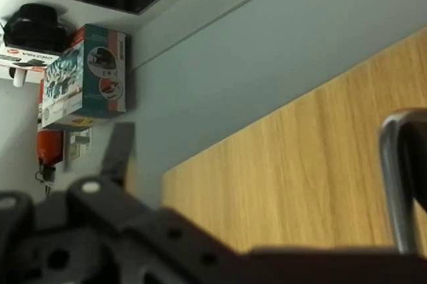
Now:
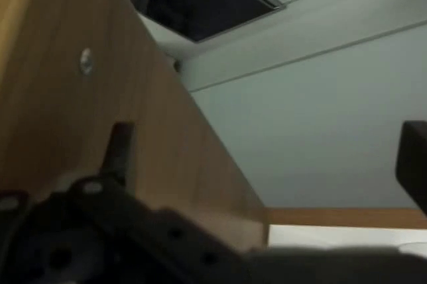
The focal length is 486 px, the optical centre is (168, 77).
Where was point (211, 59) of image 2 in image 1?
[156, 26]
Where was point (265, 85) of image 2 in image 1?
[207, 41]
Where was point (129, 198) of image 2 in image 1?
on the gripper
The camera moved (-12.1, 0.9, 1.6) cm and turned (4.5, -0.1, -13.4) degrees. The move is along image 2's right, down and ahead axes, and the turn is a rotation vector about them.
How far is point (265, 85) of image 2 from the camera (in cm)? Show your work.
Same point in image 1: (207, 41)
Lens distortion: small
Corrected for the turn = (207, 41) rotated by (-4.5, 0.1, 13.4) degrees = (211, 89)
Disparity in x = 211 - 265 = -54 px
Pixels from centre = 211 - 168 = 43 px
Depth = (focal length * move right - pixels from centre * move ahead) / disparity = (486 * (-12.1) - 43 * 1.6) / (-54) = (-5880.6 - 68.8) / (-54) = -5949.4 / (-54) = 110.2 cm
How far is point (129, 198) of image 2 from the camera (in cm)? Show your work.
Same point in image 1: it moves with the camera, so can't triangulate
Depth: about 11.1 cm
